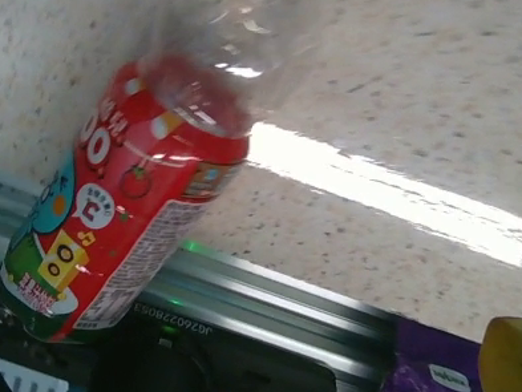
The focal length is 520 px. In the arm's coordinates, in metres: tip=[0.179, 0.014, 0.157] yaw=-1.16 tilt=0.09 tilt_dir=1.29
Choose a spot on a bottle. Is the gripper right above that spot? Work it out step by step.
Bottle: pixel (160, 146)
Going straight down, the gripper lands at: (248, 129)
Gap right in the image ≈ -0.030 m
Gap up in the image ≈ 0.000 m
Image right, in the arm's axes = (cos(yaw), sin(yaw)) = (cos(-1.16), sin(-1.16)) = (0.399, -0.917)
Image up, in the arm's axes = (-sin(yaw), cos(yaw)) = (0.917, 0.399)
Move = gap right × image right + gap up × image up = -0.030 × (0.399, -0.917) + 0.000 × (0.917, 0.399) = (-0.012, 0.028) m
Target = tip + move = (0.179, 0.014) + (-0.012, 0.028) = (0.167, 0.042) m
Length of the move = √((-0.012)² + 0.028²) = 0.030 m
Lined up (within 0.02 m)? 0.030 ≥ 0.02, so no
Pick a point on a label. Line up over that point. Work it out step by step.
Label: pixel (142, 173)
Going straight down, the gripper lands at: (248, 129)
Gap right in the image ≈ -0.036 m
Gap up in the image ≈ -0.010 m
Image right, in the arm's axes = (cos(yaw), sin(yaw)) = (cos(-1.16), sin(-1.16)) = (0.399, -0.917)
Image up, in the arm's axes = (-sin(yaw), cos(yaw)) = (0.917, 0.399)
Move = gap right × image right + gap up × image up = -0.036 × (0.399, -0.917) + (-0.010) × (0.917, 0.399) = (-0.024, 0.029) m
Target = tip + move = (0.179, 0.014) + (-0.024, 0.029) = (0.155, 0.043) m
Length of the move = √((-0.024)² + 0.029²) = 0.038 m
Lined up before moving (within 0.02 m)? 0.038 ≥ 0.02, so no
